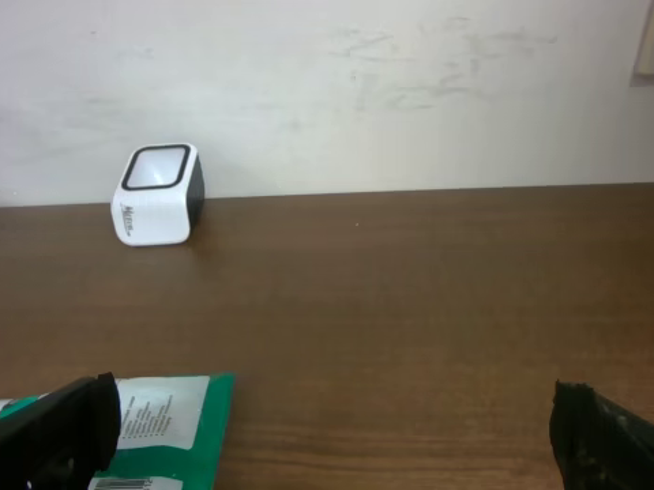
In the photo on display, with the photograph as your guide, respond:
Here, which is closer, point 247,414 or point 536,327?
point 247,414

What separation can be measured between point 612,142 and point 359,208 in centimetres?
33.9

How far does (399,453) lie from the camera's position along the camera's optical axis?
27.0 cm

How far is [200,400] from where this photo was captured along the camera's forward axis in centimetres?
27.7

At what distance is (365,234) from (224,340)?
0.218m

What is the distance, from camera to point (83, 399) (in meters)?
0.086

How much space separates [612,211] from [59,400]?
59.9 centimetres

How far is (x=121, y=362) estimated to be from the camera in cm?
35.9

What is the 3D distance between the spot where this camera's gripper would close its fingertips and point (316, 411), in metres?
0.222

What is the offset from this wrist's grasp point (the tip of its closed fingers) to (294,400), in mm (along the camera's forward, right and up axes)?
(217, -22, -76)

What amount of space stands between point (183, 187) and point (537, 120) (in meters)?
0.448

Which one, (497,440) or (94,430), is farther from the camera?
(497,440)

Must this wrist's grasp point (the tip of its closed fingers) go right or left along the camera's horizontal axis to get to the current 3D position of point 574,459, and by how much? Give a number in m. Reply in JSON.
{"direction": "right", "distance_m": 0.049}

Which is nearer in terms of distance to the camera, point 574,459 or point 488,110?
point 574,459

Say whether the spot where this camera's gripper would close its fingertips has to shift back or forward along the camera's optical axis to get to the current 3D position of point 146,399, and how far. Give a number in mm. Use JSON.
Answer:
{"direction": "forward", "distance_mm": 189}

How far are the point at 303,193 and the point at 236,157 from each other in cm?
10.7

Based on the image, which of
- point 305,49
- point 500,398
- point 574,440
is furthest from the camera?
point 305,49

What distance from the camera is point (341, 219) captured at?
21.89 inches

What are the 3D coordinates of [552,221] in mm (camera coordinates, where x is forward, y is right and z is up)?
(518, 265, 28)

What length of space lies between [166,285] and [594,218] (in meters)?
0.487

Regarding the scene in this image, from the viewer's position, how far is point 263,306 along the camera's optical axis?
41.0 centimetres

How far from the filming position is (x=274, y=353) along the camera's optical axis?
14.01 inches

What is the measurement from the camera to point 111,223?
1.959ft

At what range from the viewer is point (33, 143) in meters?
0.627

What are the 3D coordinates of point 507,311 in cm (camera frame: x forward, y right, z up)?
(38.2, 15.6, -5.7)

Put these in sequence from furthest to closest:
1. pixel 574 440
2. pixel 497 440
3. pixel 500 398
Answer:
1. pixel 500 398
2. pixel 497 440
3. pixel 574 440

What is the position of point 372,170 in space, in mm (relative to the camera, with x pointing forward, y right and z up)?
(613, 63, 103)
